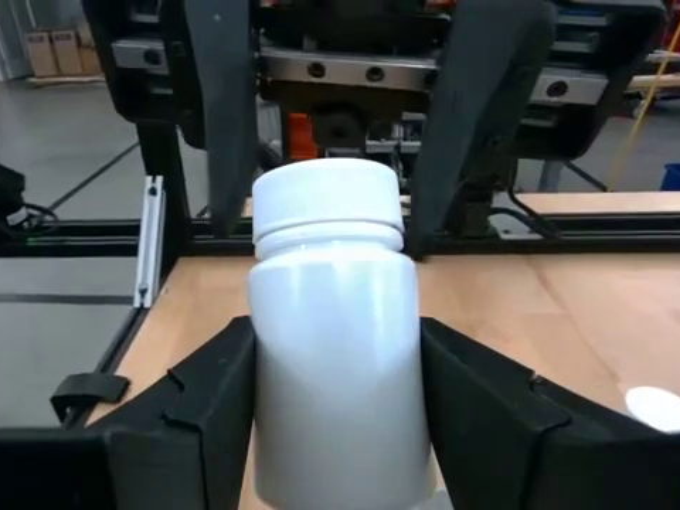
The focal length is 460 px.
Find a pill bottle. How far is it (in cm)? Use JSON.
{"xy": [332, 326], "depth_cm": 9.1}
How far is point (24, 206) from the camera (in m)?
0.597
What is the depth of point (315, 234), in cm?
9.6
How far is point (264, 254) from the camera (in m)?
0.102
